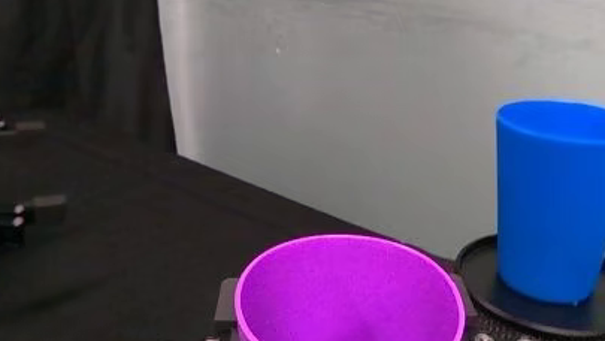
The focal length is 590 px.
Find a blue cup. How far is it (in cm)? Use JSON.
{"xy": [566, 156], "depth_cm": 23.7}
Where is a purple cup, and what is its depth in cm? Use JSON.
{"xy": [351, 320], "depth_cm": 16.6}
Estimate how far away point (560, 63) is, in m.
0.674
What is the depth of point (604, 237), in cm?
25.5
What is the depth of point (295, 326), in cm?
16.3
